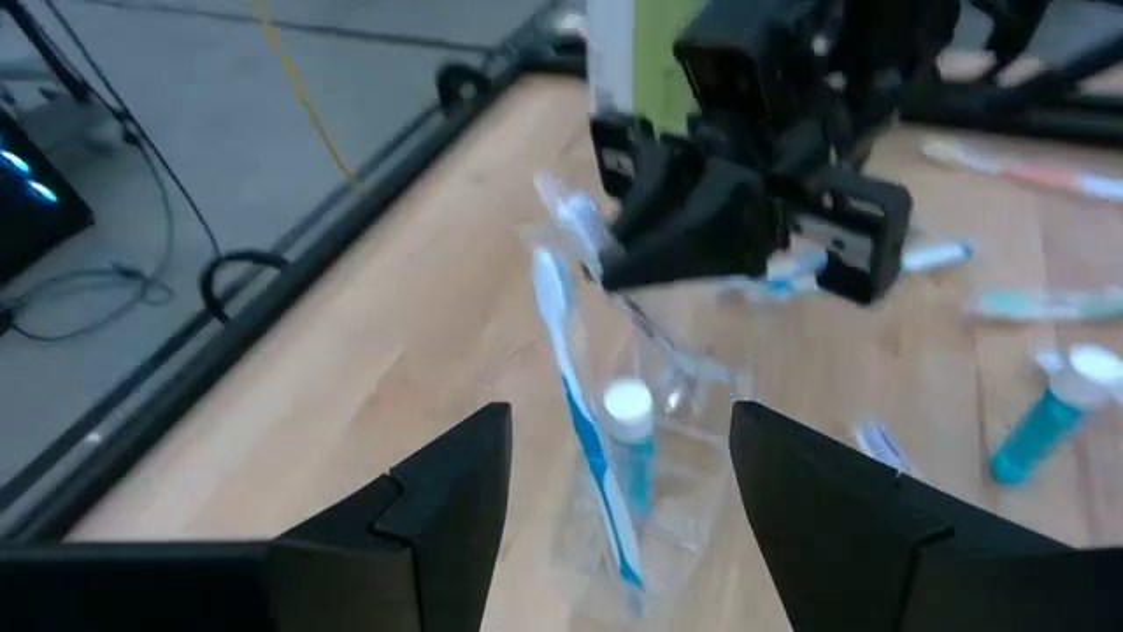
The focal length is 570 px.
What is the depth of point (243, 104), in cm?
255.7
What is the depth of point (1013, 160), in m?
0.51
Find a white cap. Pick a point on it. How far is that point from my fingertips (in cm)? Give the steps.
Where the fingertips would meet: at (619, 421), depth ~ 11.0 cm
White cap: at (629, 404), depth ~ 26.3 cm
Ahead = object depth - fingertip depth = 26.3 - 11.0 = 15.3 cm
Right of the fingertips ~ 1.9 cm
Down from the fingertips ~ 1.9 cm
Straight-line distance = sqrt(ahead**2 + right**2 + down**2) = sqrt(15.3**2 + 1.9**2 + 1.9**2) = 15.5 cm
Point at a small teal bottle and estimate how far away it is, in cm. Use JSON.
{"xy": [1085, 383], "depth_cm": 26.1}
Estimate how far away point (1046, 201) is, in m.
0.47
